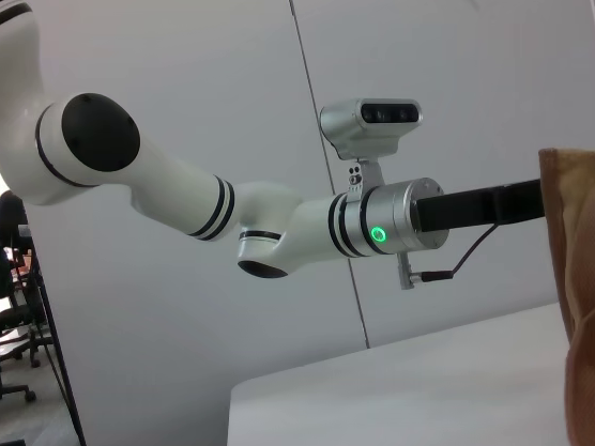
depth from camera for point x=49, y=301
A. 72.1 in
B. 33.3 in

B

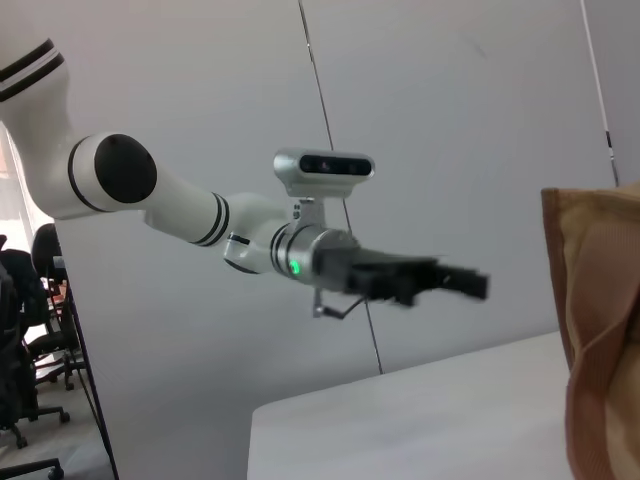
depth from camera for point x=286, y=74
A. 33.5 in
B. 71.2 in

A

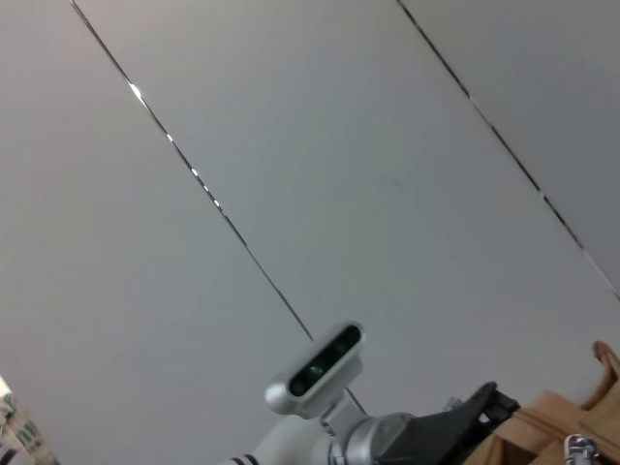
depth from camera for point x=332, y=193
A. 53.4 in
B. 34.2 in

B

